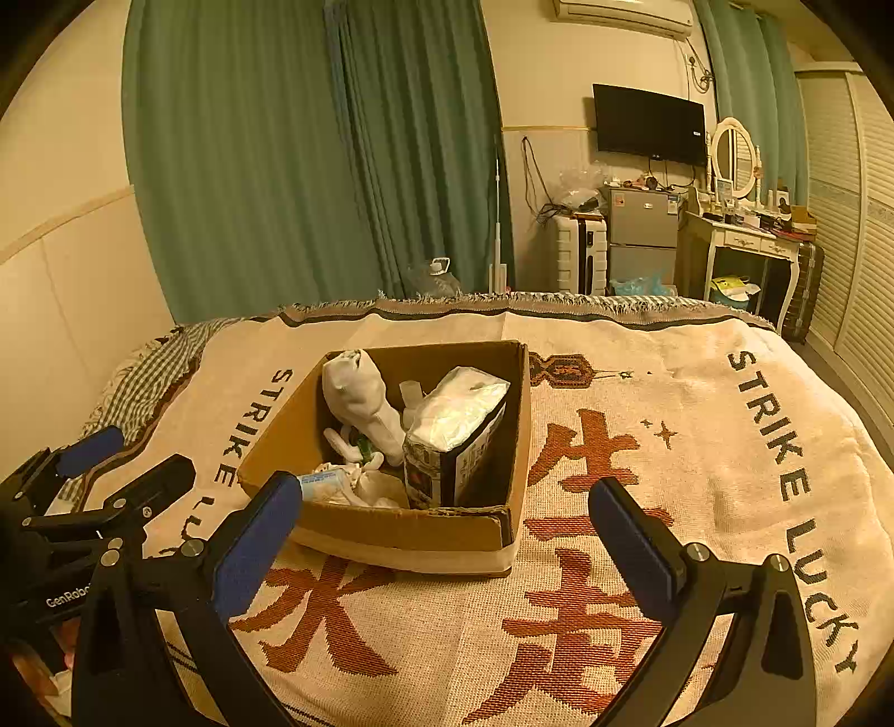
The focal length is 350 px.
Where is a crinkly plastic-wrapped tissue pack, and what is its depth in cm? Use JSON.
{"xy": [456, 431], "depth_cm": 22.7}
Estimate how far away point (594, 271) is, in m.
1.581
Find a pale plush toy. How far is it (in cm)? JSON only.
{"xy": [364, 397], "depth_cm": 31.3}
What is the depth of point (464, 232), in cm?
205.9
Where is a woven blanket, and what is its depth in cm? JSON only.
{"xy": [699, 425], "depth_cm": 31.5}
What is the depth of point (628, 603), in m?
0.195
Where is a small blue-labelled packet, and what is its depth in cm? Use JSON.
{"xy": [322, 482], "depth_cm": 25.9}
